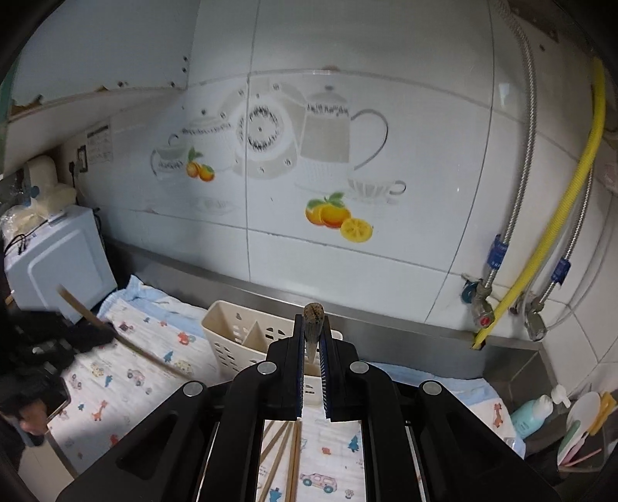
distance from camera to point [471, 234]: 28.0 centimetres
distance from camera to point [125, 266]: 54.0 centimetres
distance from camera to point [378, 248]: 33.7 centimetres
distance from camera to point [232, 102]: 28.0 centimetres
